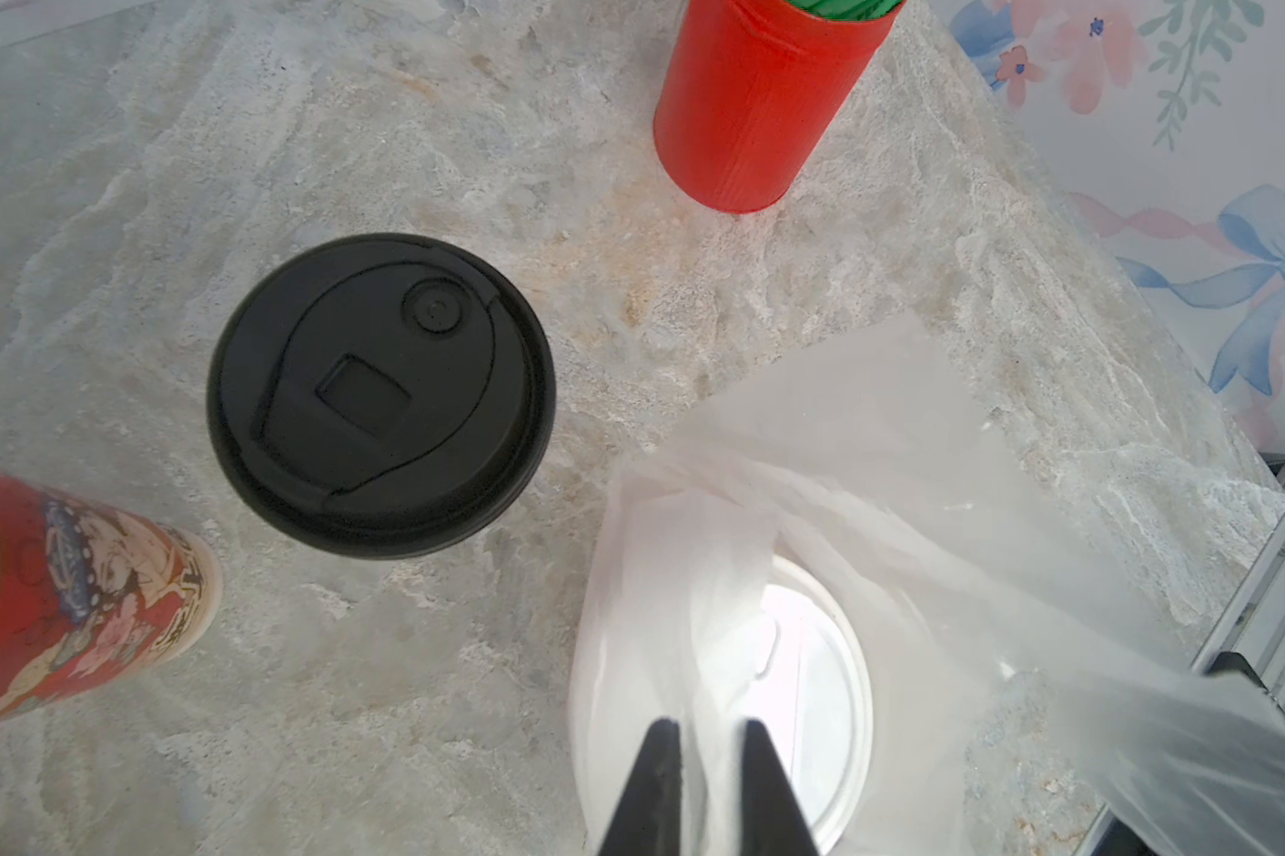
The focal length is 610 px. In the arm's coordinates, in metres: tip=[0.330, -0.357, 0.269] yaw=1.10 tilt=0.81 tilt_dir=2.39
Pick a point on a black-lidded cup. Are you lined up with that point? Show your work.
Black-lidded cup: at (380, 380)
Where the gripper would land if it went straight down: (587, 642)
Offset right in the image: about -0.072 m
Offset up in the image: about 0.072 m
Image right, in the arm's axes = (cos(yaw), sin(yaw)) = (cos(1.10), sin(1.10)) = (0.454, 0.891)
Image up, in the arm's axes = (-sin(yaw), cos(yaw)) = (-0.891, 0.454)
Move = offset right * image right + offset up * image up = -0.072 * (0.454, 0.891) + 0.072 * (-0.891, 0.454) = (-0.097, -0.031) m
New position = tip + move = (0.330, -0.357) + (-0.097, -0.031) = (0.233, -0.388) m
Length of the move = sqrt((-0.097)^2 + (-0.031)^2) = 0.102 m
Lined up (within 0.02 m)? 0.102 >= 0.02, so no
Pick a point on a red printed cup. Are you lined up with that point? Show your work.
Red printed cup: at (47, 593)
Where the gripper would land if it went straight down: (587, 642)
Offset right in the image: about -0.159 m
Offset up in the image: about 0.022 m
Image right, in the arm's axes = (cos(yaw), sin(yaw)) = (cos(1.10), sin(1.10)) = (0.454, 0.891)
Image up, in the arm's axes = (-sin(yaw), cos(yaw)) = (-0.891, 0.454)
Move = offset right * image right + offset up * image up = -0.159 * (0.454, 0.891) + 0.022 * (-0.891, 0.454) = (-0.092, -0.132) m
New position = tip + move = (0.330, -0.357) + (-0.092, -0.132) = (0.238, -0.489) m
Length of the move = sqrt((-0.092)^2 + (-0.132)^2) = 0.161 m
Lined up (within 0.02 m)? 0.161 >= 0.02, so no
